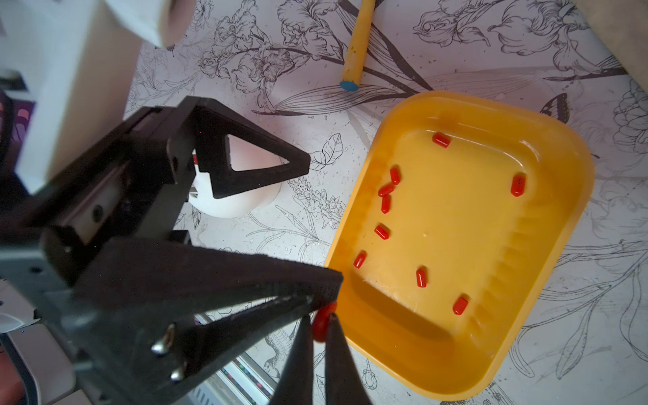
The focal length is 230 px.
The fingertips would draw level with the tray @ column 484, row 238 after a forward move of 5 inches.
Measured against the claw, the yellow marker lies right.
The side-to-side move that centers the gripper on the tray is 7 inches right.
The gripper, to aim squarely at the yellow marker, must move in the image up.
